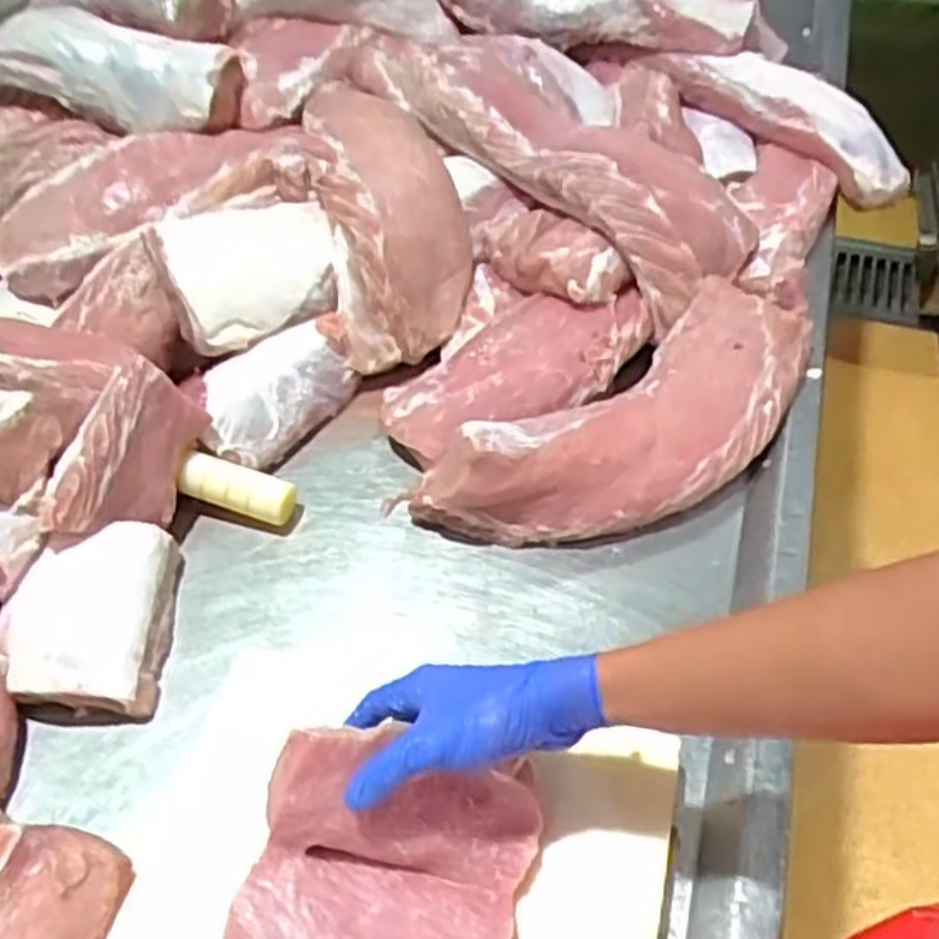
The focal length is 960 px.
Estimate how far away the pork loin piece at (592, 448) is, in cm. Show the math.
Edges: (441, 526), (806, 307)
Real size ≈ 34.6 cm
Size in the image = √((806 − 441)² + (526 − 307)²) = 426 px
Depth = focal length × real size ÷ size in the image = 960 × 34.6 ÷ 426 = 78.0 cm
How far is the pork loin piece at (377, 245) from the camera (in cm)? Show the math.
Edges: (338, 83), (395, 367)
Real size ≈ 27.6 cm
Size in the image = √((395 − 338)² + (367 − 83)²) = 290 px
Depth = focal length × real size ÷ size in the image = 960 × 27.6 ÷ 290 = 91.4 cm
